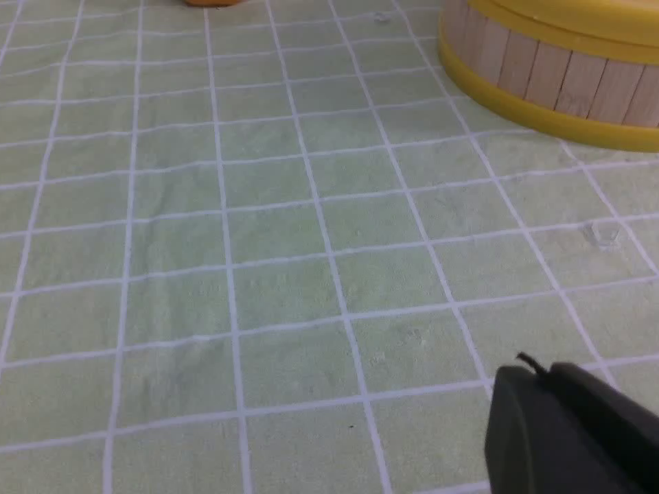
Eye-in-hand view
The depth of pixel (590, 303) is 27 centimetres.
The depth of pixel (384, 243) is 30 centimetres.
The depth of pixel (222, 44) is 44 centimetres.
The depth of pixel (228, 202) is 32 centimetres.
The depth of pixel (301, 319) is 26 centimetres.
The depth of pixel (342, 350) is 25 centimetres.
